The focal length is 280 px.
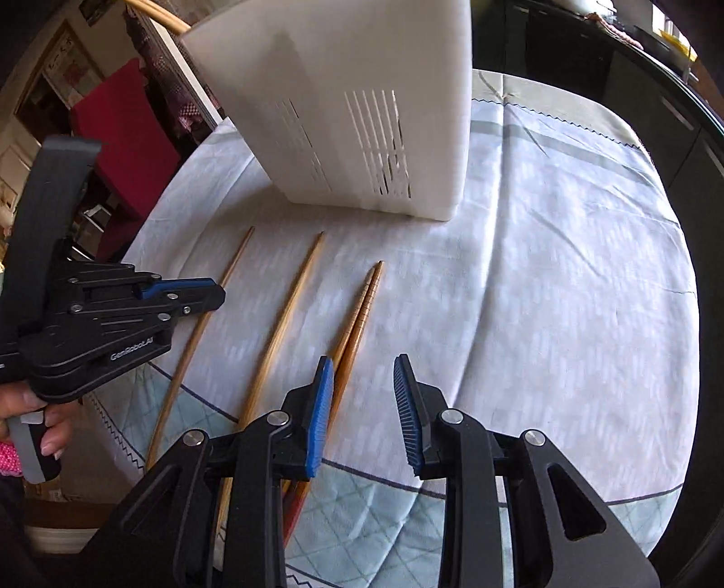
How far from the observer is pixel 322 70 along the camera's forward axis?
0.293 ft

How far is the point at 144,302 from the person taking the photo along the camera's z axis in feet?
0.392

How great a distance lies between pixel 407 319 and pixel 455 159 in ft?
0.295

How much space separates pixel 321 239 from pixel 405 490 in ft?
0.538

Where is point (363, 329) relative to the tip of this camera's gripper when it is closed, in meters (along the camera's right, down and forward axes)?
(0.001, -0.019, 0.028)

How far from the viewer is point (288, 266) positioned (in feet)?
0.612

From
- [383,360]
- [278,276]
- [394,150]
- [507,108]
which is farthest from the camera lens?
[507,108]

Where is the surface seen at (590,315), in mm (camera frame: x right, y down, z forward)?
(141, 10, 127)

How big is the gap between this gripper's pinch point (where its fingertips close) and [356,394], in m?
0.021

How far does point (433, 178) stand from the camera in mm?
138

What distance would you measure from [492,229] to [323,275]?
0.374ft

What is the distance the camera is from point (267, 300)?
0.180m

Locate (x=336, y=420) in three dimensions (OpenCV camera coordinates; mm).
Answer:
(-12, 66, 141)

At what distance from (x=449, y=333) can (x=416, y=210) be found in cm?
8.0

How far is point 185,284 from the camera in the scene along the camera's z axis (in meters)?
0.163

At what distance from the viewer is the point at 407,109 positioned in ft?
0.329

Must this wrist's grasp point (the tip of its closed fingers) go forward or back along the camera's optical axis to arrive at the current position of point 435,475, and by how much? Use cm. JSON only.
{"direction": "back", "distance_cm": 6.6}

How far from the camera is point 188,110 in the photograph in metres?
0.825

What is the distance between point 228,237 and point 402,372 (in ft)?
0.612

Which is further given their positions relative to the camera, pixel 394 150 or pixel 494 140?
pixel 494 140

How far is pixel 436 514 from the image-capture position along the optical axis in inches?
4.26

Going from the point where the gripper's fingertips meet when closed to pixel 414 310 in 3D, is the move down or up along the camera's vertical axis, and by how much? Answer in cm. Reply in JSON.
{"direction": "up", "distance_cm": 3.0}

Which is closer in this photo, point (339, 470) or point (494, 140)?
point (339, 470)

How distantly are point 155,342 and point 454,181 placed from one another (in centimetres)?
17.9

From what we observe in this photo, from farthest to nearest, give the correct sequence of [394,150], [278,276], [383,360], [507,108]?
[507,108], [278,276], [383,360], [394,150]

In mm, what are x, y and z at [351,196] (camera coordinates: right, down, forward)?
(-5, -68, 178)

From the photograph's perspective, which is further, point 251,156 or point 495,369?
point 251,156
